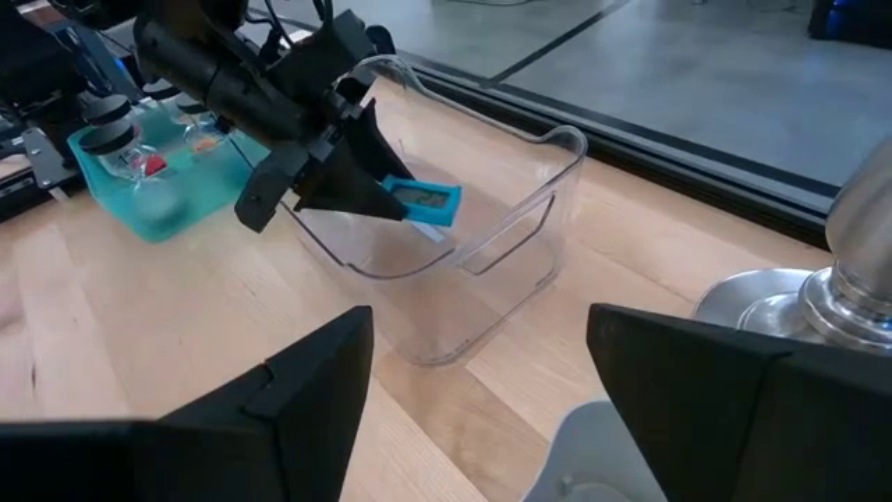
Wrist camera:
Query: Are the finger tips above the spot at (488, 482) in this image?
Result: Yes.
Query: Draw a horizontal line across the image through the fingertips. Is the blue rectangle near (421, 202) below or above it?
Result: The blue rectangle near (421, 202) appears above the fingertips in the image.
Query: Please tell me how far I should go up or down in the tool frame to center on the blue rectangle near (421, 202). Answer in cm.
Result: It's 3.3cm down.
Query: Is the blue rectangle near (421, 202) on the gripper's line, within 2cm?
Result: no
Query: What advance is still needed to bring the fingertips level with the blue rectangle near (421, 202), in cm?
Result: 23.8cm ahead.
